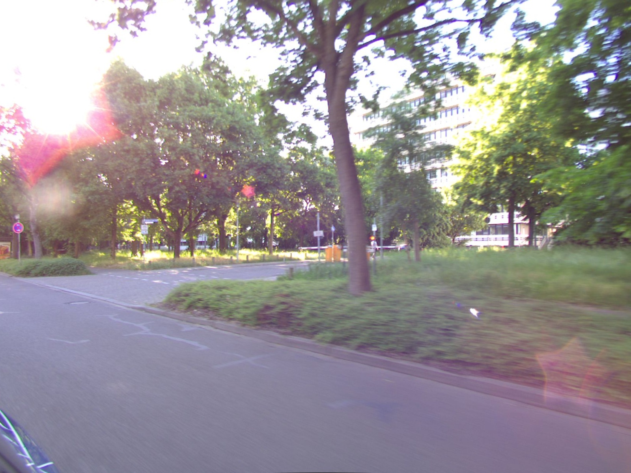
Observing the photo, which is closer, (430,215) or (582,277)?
(582,277)

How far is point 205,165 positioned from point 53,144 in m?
8.27

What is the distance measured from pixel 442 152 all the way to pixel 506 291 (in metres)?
5.64

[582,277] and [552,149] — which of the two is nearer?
[582,277]

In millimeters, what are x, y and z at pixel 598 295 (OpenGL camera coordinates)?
(6214, -1249, -8500)

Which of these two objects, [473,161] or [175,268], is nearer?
[473,161]

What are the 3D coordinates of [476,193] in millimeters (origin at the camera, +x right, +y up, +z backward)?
(9351, 2406, -22485)

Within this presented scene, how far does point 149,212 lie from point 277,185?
1342 centimetres

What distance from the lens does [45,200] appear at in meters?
25.8

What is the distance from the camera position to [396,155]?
14.7m

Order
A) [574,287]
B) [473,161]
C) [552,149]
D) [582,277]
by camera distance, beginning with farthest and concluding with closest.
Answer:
1. [473,161]
2. [552,149]
3. [582,277]
4. [574,287]

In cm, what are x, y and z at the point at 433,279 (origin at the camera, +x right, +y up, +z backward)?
(347, -123, -1148)

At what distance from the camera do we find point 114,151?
24.6 m

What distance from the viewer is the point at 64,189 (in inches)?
1148

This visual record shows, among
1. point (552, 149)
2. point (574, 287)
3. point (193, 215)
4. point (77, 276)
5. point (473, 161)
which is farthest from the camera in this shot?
point (193, 215)

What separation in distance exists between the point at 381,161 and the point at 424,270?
34143mm

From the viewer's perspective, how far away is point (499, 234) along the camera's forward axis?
2996 inches

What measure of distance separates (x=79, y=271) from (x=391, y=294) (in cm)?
2010

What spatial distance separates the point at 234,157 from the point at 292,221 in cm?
2023

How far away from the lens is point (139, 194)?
23.5 m

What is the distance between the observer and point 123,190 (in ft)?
81.3

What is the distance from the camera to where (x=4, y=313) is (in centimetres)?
952

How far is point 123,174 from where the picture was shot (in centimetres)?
2361
